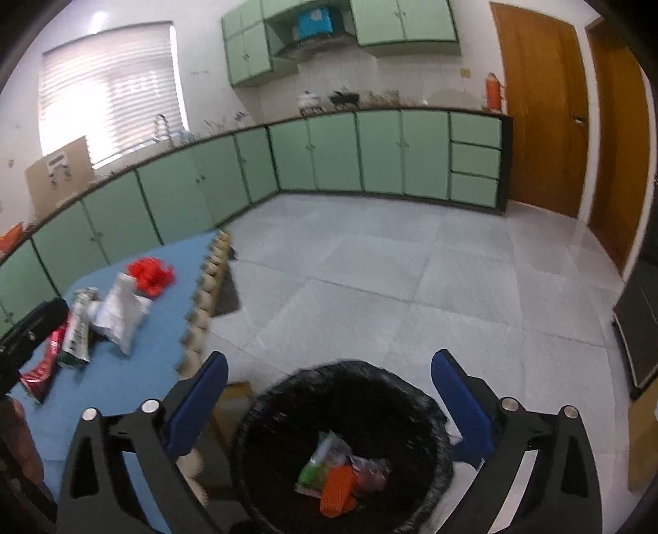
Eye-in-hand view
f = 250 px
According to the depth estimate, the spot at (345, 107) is 1.9m from the camera.
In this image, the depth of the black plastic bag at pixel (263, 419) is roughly 0.4m.
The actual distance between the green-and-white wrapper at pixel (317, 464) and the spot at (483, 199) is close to 1.9m.
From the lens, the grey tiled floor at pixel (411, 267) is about 1.2m away.
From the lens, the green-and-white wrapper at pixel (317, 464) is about 0.4m away.
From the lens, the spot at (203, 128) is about 2.0m away.
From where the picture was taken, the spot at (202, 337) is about 0.3m away.
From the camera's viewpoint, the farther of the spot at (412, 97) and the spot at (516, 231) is the spot at (412, 97).
